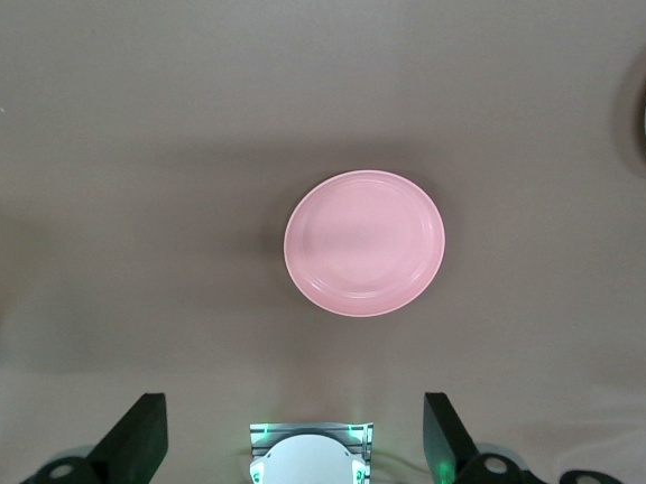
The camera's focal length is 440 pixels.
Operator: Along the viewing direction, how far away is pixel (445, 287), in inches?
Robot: 23.3 in
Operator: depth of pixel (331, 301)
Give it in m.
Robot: 0.572 m
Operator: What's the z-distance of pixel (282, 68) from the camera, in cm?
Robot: 47.0 cm
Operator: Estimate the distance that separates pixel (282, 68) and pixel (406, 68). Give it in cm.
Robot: 13.6 cm
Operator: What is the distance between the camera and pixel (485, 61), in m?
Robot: 0.473 m
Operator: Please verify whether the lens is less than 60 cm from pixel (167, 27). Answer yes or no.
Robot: yes
